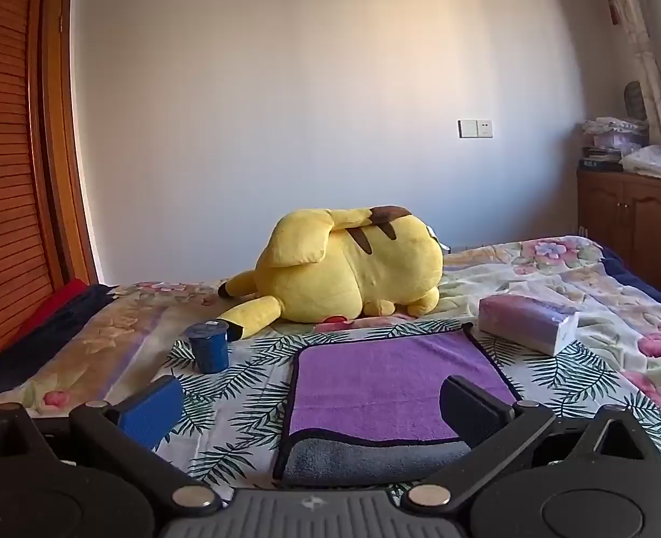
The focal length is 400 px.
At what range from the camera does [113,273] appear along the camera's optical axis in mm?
1823

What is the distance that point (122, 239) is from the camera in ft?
5.831

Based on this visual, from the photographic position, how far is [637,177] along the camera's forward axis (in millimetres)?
1267

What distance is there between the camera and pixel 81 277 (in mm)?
1634

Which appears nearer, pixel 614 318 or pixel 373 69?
pixel 614 318

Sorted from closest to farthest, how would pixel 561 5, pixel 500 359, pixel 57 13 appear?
1. pixel 500 359
2. pixel 57 13
3. pixel 561 5

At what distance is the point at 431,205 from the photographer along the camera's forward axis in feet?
5.843

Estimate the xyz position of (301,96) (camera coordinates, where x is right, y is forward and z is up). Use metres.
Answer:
(-0.122, 1.644, 0.759)

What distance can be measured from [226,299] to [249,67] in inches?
46.34

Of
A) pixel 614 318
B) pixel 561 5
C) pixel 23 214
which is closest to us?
pixel 614 318

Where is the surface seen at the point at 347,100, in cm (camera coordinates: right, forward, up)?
(7.8, 165.2, 74.0)

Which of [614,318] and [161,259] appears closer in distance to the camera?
[614,318]

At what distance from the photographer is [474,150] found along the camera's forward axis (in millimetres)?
1714

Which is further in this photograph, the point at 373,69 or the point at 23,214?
the point at 373,69

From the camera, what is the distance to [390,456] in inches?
13.54

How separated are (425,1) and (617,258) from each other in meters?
1.397

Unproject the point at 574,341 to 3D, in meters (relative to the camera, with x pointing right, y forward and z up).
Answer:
(0.396, 0.554, -0.112)

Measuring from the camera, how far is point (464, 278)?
948mm

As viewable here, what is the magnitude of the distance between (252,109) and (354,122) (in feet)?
1.492

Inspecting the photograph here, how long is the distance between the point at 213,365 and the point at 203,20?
1661 millimetres

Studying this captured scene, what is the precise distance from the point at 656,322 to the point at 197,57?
191.0 centimetres

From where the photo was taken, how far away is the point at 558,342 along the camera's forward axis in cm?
51.6

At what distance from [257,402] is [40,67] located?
0.929m
